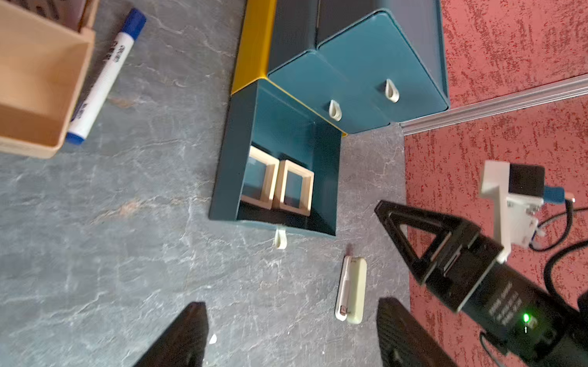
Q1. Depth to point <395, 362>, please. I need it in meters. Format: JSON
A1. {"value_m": 0.085}

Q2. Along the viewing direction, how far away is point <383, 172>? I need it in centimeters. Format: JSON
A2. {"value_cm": 70.2}

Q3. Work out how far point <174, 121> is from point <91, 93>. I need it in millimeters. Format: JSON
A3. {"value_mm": 82}

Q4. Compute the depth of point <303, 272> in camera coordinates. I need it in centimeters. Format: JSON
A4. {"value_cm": 43.8}

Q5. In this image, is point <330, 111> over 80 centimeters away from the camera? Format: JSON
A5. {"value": false}

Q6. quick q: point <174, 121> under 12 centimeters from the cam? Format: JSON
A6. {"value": false}

